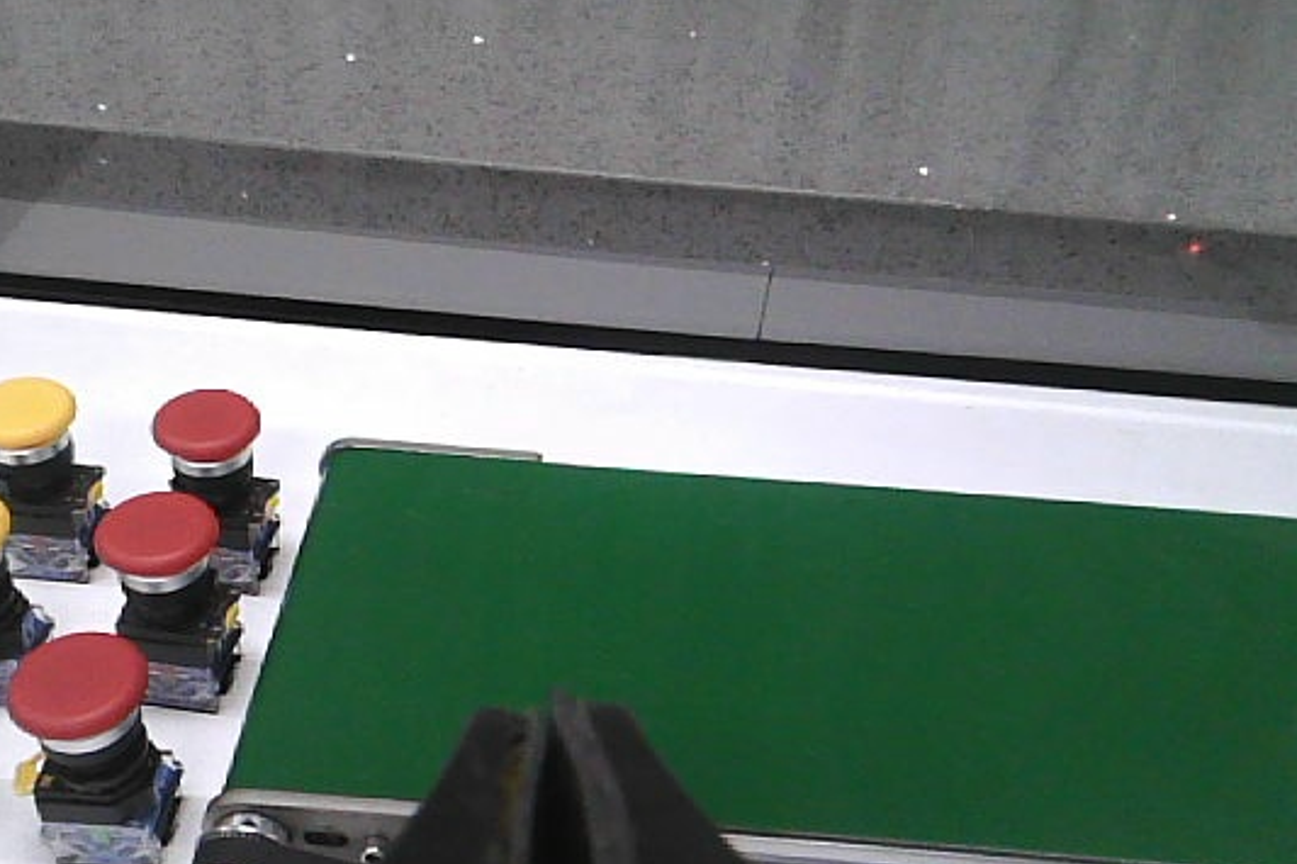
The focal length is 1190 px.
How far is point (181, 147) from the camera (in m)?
0.556
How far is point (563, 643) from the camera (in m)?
0.366
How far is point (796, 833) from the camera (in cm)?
32.0
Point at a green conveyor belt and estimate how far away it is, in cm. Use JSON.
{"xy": [869, 663], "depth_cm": 36.5}
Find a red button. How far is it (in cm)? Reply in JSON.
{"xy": [76, 687], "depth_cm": 33.8}
